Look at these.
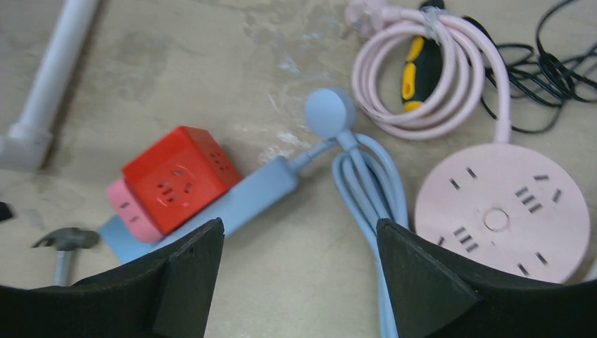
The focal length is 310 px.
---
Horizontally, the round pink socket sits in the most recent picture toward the right.
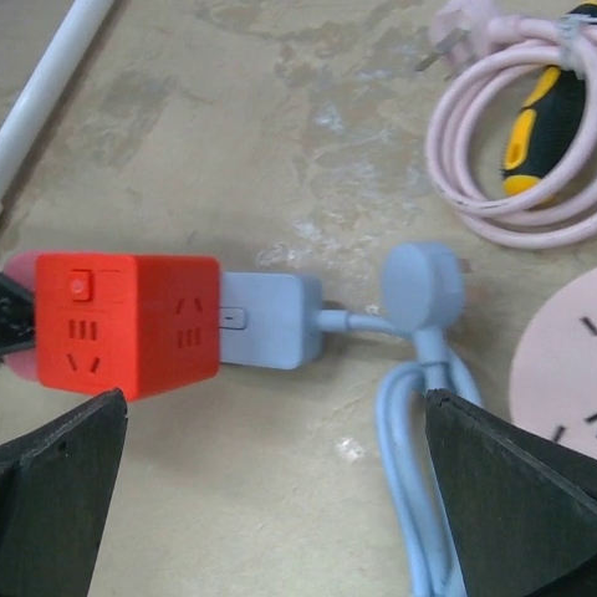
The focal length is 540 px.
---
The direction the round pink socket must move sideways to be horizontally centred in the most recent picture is right.
